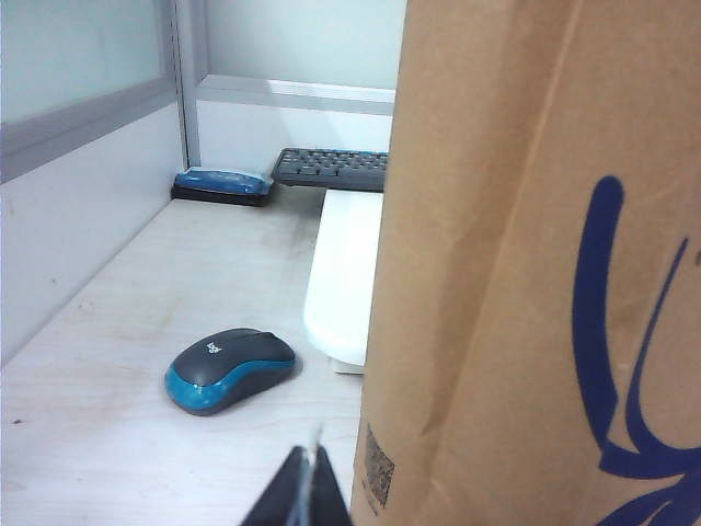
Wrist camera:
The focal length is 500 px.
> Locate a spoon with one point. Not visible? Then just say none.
none
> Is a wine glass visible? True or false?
false
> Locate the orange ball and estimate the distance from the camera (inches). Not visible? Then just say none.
none
